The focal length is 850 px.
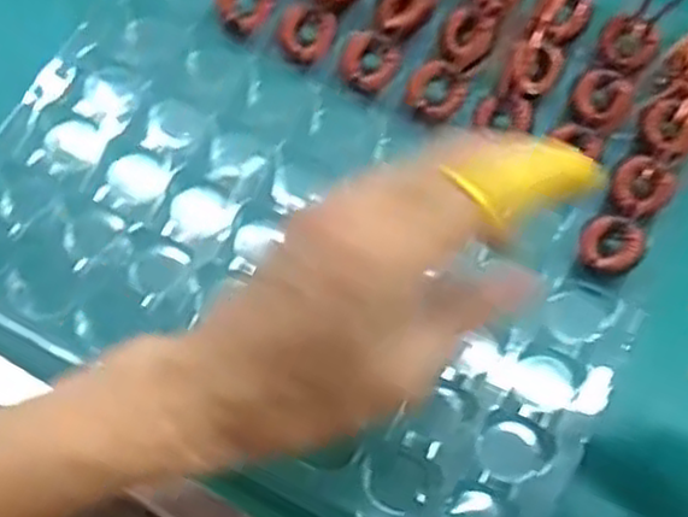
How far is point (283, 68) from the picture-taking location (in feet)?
1.370

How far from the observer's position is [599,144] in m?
0.395

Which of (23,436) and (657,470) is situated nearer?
(23,436)

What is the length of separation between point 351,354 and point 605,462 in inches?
7.29

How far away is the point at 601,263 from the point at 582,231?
0.055 ft

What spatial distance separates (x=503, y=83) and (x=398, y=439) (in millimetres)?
169

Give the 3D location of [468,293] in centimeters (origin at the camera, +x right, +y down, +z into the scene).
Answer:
(3.8, 1.2, 26.5)

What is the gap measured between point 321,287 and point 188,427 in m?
0.062

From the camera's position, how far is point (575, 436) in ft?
1.105

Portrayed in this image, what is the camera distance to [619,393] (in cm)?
39.0

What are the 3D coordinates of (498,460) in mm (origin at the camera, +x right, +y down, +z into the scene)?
(64, 85, 349)

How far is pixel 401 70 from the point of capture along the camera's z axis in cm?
41.4

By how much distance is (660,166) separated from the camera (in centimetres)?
38.4

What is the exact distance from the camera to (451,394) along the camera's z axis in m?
0.344

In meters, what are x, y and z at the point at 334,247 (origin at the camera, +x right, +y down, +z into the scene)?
(-0.003, -0.002, 0.253)

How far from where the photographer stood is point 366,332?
25.2 cm

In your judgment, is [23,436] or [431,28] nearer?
[23,436]

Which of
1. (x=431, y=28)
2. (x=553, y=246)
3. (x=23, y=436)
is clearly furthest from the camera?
(x=431, y=28)

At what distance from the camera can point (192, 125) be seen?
0.401 m

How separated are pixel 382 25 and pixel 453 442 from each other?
20.1cm

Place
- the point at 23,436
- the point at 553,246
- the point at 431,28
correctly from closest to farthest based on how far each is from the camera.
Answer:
the point at 23,436 → the point at 553,246 → the point at 431,28

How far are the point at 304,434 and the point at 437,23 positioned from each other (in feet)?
0.760
